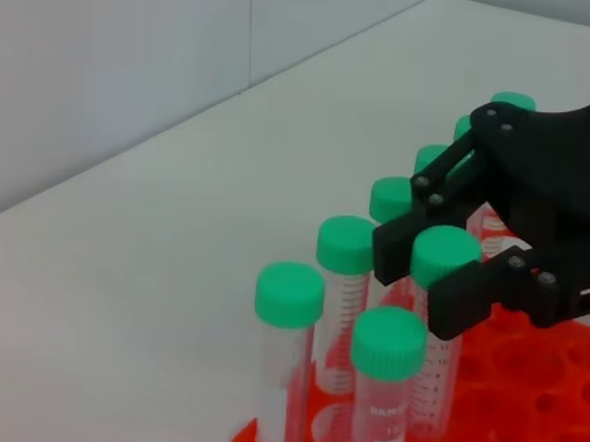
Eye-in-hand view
The distance between the camera and the tube seen at [445, 257] comes out to 23.9 cm.
The spot at [323, 6] has a depth from the camera of 72.3 cm.
The spot at [330, 389] has a depth from the camera of 29.8 cm.
